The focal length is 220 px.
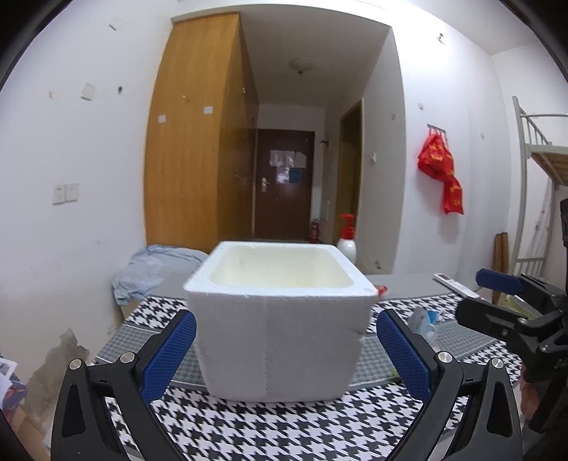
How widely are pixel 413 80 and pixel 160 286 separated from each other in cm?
198.2

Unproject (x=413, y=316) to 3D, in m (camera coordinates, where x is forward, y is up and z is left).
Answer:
(0.327, -0.123, -0.226)

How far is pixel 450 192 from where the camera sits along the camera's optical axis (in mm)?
1244

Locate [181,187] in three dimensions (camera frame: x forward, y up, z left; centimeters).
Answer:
(135.7, 41.3, 72.2)

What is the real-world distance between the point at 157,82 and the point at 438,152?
213.9 centimetres

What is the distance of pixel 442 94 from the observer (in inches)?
43.30

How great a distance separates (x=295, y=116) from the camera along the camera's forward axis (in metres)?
3.519

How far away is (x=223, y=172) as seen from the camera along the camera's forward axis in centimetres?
151.3

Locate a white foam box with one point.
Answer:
[280,319]

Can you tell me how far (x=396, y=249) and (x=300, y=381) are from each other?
146.8cm

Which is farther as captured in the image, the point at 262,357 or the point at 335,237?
the point at 335,237

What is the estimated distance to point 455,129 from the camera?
3.892 ft

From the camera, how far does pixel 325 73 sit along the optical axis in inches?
84.07

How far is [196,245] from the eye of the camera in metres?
1.477

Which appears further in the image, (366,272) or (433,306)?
(366,272)

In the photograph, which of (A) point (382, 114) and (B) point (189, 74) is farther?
(A) point (382, 114)

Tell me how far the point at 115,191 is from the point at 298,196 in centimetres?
323.2

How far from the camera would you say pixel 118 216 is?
105.9 centimetres
